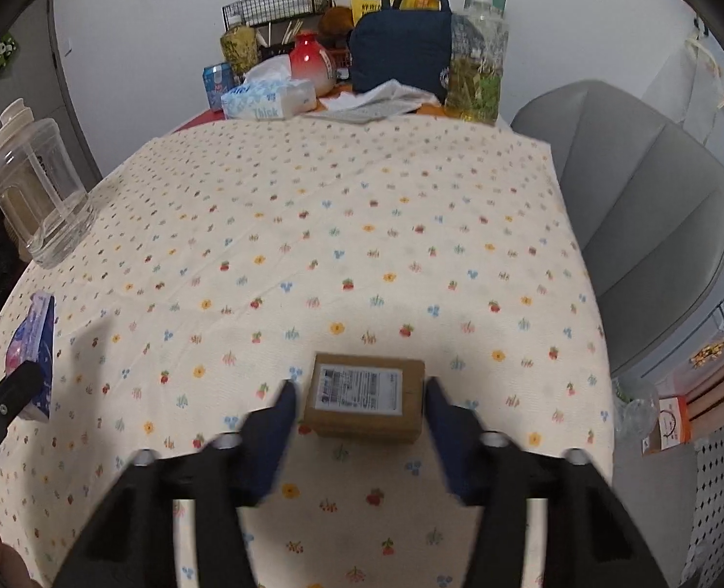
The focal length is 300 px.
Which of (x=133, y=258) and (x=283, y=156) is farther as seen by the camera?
(x=283, y=156)

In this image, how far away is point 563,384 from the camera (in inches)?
5.35

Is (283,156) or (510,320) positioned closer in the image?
(510,320)

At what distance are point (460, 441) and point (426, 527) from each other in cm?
6.1

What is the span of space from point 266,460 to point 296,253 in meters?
0.150

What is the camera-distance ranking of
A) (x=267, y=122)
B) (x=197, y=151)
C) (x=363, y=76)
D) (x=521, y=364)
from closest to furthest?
(x=521, y=364) → (x=197, y=151) → (x=267, y=122) → (x=363, y=76)

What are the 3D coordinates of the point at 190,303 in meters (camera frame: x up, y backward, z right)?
(-0.006, -0.176, -0.114)

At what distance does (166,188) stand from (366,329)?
30.3 centimetres

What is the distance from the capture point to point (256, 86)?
36.7cm

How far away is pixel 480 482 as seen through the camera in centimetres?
6.3

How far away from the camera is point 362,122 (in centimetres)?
35.8

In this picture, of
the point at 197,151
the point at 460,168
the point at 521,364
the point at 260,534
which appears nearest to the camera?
the point at 260,534

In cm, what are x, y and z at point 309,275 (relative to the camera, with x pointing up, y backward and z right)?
(1.2, -18.8, -3.3)

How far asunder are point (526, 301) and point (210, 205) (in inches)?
10.78

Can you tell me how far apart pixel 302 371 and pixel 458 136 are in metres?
0.343

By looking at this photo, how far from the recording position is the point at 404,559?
3.48 inches

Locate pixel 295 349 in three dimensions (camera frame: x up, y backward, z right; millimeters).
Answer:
(-30, -155, -36)

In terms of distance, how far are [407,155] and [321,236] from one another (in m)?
0.157

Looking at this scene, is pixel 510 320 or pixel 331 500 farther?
pixel 510 320

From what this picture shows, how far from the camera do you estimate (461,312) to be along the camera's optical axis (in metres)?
0.168

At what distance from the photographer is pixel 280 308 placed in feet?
0.567

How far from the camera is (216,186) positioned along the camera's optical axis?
0.270 meters

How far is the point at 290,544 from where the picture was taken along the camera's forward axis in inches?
3.66
